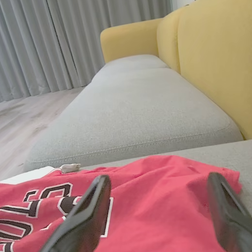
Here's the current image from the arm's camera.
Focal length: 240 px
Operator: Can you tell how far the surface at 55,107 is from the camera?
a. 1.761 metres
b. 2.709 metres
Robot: b
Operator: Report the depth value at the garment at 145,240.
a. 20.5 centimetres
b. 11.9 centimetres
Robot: a
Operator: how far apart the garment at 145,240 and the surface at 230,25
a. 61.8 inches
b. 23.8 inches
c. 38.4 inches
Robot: b
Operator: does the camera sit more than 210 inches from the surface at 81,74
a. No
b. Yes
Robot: a
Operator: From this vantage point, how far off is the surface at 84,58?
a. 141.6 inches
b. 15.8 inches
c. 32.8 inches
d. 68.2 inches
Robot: a
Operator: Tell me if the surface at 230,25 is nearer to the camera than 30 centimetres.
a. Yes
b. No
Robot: b
